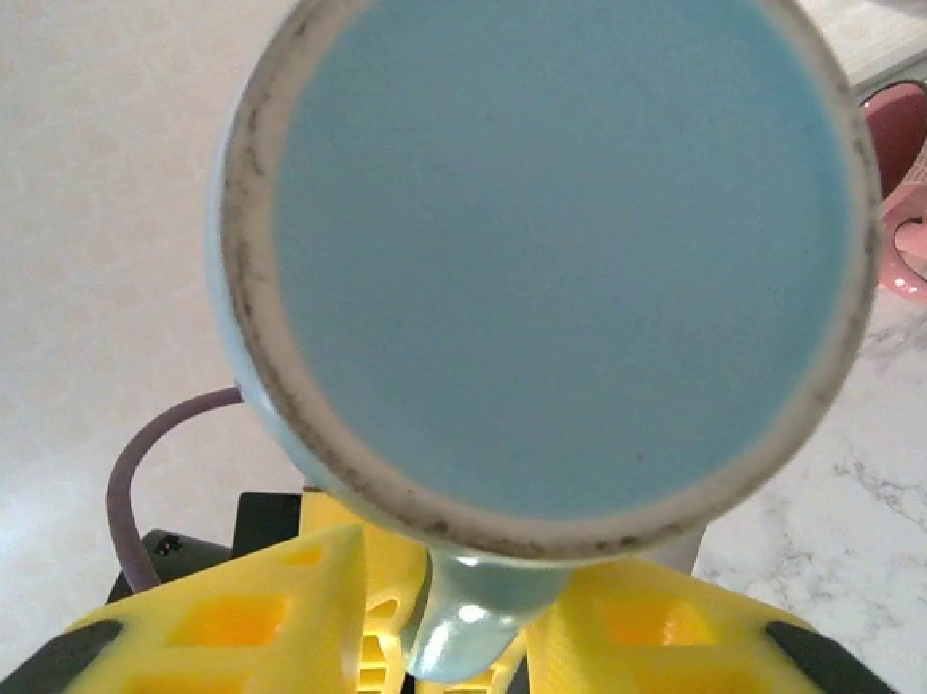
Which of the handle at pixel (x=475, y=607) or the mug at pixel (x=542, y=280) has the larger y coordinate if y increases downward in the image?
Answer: the handle
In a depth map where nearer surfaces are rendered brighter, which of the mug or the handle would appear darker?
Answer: the handle
